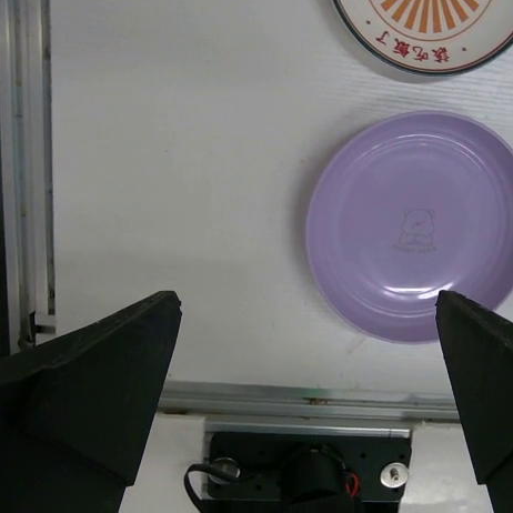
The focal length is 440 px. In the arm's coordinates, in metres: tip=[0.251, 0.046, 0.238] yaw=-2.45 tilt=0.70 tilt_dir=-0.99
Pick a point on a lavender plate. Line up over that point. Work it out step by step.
Lavender plate: at (419, 225)
Spot straight below the gripper: (289, 219)
Gap right in the picture ≈ 0.113 m
Gap up in the picture ≈ -0.006 m
Picture right, in the arm's axes = (cos(yaw), sin(yaw)) = (cos(-2.45), sin(-2.45)) = (-0.770, -0.638)
Picture up, in the arm's axes = (-sin(yaw), cos(yaw)) = (0.638, -0.770)
Move = gap right × picture right + gap up × picture up = 0.113 × (-0.770, -0.638) + (-0.006) × (0.638, -0.770) = (-0.091, -0.067) m
New position = tip + move = (0.251, 0.046) + (-0.091, -0.067) = (0.160, -0.021) m
Distance to move = √((-0.091)² + (-0.067)²) = 0.113 m
Lined up before the move (within 0.02 m)? 0.113 ≥ 0.02, so no
